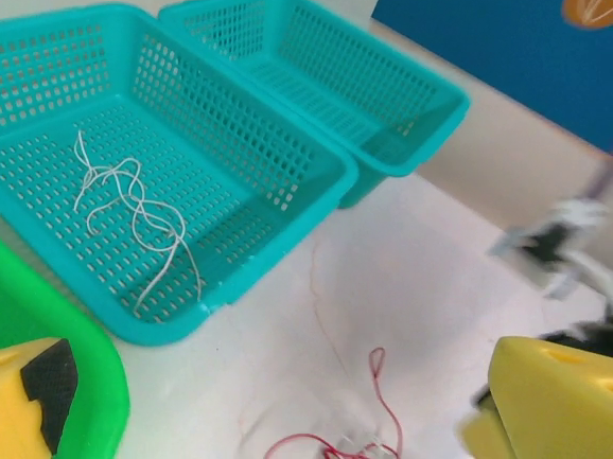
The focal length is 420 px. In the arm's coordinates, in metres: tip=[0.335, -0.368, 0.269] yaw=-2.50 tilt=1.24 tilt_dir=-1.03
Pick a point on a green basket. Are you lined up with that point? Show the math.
Green basket: at (5, 305)
Going straight down, the gripper lands: below the picture
Gap right in the picture ~ -0.129 m
Gap up in the picture ~ 0.095 m
Picture right, in the arm's axes = (cos(yaw), sin(yaw)) = (cos(-2.50), sin(-2.50)) = (-0.801, -0.598)
Picture up, in the arm's axes = (-sin(yaw), cos(yaw)) = (0.598, -0.801)
Move = gap right * picture right + gap up * picture up = -0.129 * (-0.801, -0.598) + 0.095 * (0.598, -0.801) = (0.160, 0.001) m
New position = tip + move = (0.335, -0.368) + (0.160, 0.001) = (0.495, -0.367) m
Length of the move = sqrt(0.160**2 + 0.001**2) = 0.160 m
Lined up (within 0.02 m)? 0.160 >= 0.02, so no
